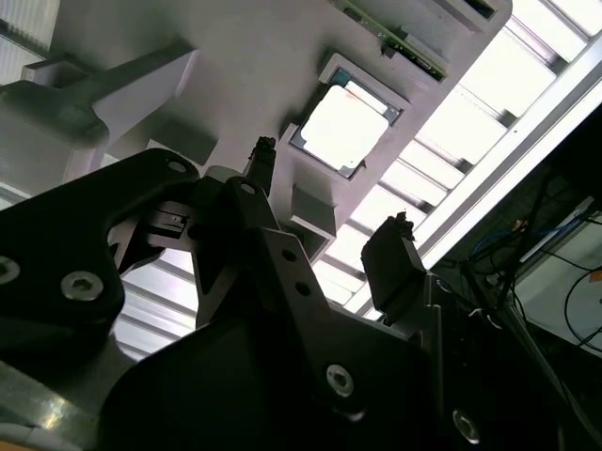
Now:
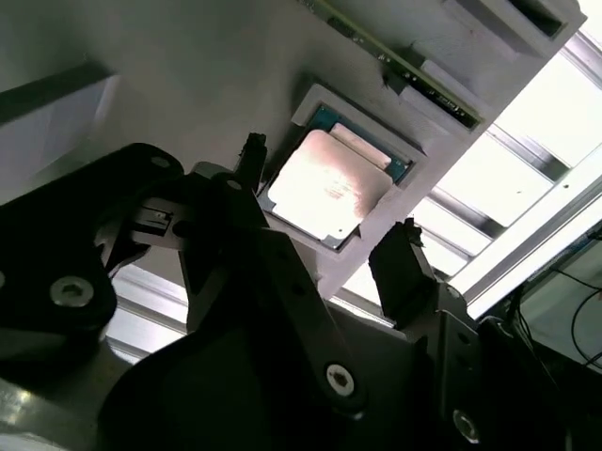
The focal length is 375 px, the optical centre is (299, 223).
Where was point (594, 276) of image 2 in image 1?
[585, 258]
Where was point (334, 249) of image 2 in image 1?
[347, 178]
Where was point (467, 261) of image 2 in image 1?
[446, 193]
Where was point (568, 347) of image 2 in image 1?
[561, 327]
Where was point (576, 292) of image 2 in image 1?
[567, 274]
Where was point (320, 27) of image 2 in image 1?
[338, 15]
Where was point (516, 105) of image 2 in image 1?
[476, 70]
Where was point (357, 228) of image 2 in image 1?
[363, 161]
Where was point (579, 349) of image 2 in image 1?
[572, 329]
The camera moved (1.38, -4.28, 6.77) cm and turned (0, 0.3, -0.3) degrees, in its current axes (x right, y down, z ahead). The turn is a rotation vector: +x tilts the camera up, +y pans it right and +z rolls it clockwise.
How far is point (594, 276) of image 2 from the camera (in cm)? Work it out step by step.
Same point in image 1: (585, 258)
Lens distortion: small
With the camera's turn undone = (585, 258) rotated by (0, -0.3, 0.3) degrees = (582, 259)
Disparity in y = 259 - 276 = -17 px
Pixels from centre = 259 - 223 = 36 px
Depth = (focal length * move down - pixels from centre * move ahead) / disparity = (375 * (-4.28) - 36 * 6.77) / (-17) = (-1605 - 243.72) / (-17) = -1848.72 / (-17) = 108.7 cm
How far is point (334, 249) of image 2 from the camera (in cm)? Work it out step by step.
Same point in image 1: (347, 178)
Lens distortion: small
With the camera's turn undone = (347, 178) rotated by (0, -0.3, 0.3) degrees = (345, 178)
Disparity in y = 178 - 249 = -71 px
Pixels from centre = 178 - 223 = -45 px
Depth = (focal length * move down - pixels from centre * move ahead) / disparity = (375 * (-4.28) - (-45) * 6.77) / (-71) = (-1605 - (-304.65)) / (-71) = -1300.35 / (-71) = 18.3 cm
